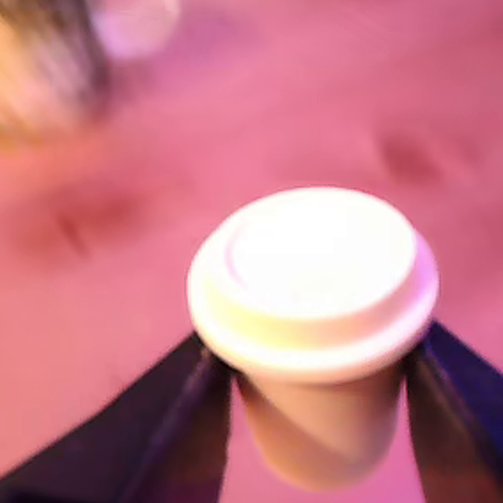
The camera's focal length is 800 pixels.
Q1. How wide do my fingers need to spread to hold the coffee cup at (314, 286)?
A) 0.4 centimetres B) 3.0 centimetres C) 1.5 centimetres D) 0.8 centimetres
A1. B

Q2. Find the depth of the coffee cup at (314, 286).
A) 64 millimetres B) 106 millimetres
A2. B

